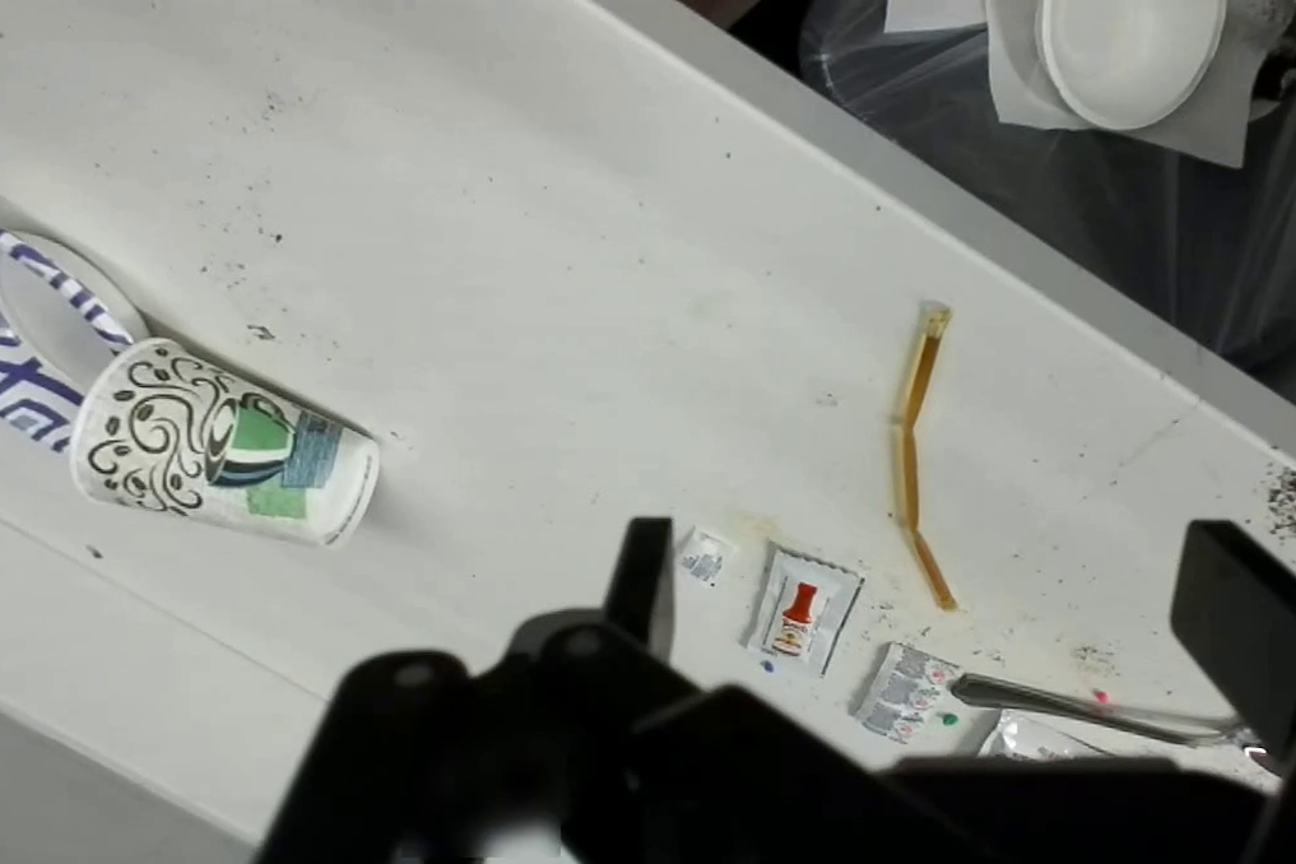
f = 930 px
<question>What width must the gripper clear to close on the paper cup seen at x=226, y=447, in millimeters?</question>
<answer>76</answer>
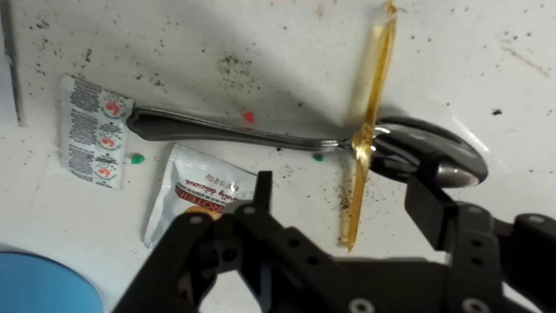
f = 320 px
<question>What width must the gripper clear to close on the small printed sachet seen at x=96, y=132, in millimeters?</question>
<answer>39</answer>
